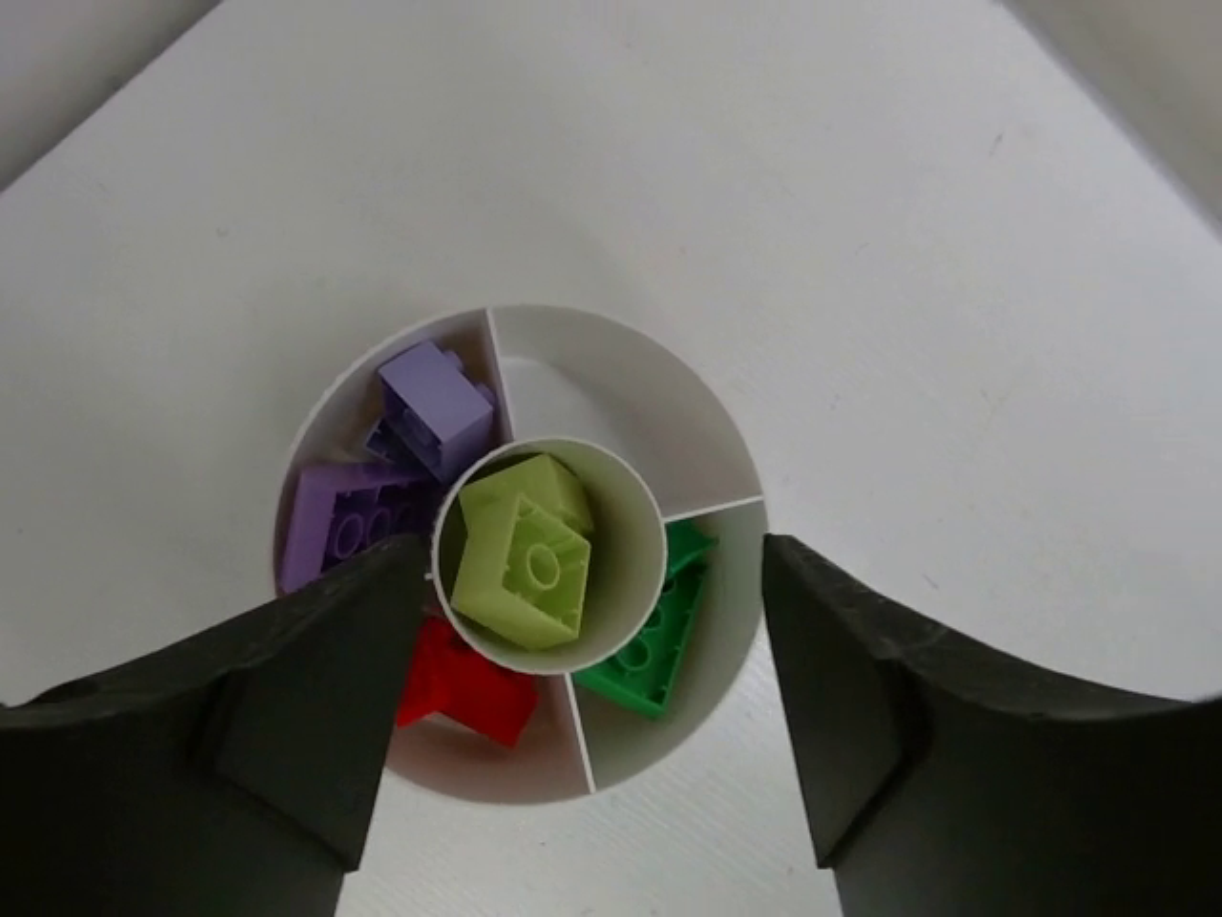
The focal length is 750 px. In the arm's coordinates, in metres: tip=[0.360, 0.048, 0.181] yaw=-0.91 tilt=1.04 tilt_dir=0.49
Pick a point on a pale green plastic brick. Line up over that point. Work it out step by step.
Pale green plastic brick: at (524, 568)
Where the gripper would land: (535, 554)
Error right in the picture: about -0.003 m
Error up in the picture: about -0.004 m
Picture right, in the arm's axes = (cos(yaw), sin(yaw)) = (cos(-0.91), sin(-0.91)) = (0.614, -0.790)
Picture up, in the arm's axes = (-sin(yaw), cos(yaw)) = (0.790, 0.614)
Move = error right * picture right + error up * picture up = -0.003 * (0.614, -0.790) + (-0.004) * (0.790, 0.614) = (-0.005, 0.000) m
New position = tip + move = (0.360, 0.048) + (-0.005, 0.000) = (0.355, 0.048) m
Distance to move = sqrt((-0.005)^2 + 0.000^2) = 0.005 m
Lined up before moving (within 0.02 m)? 0.005 < 0.02, so yes
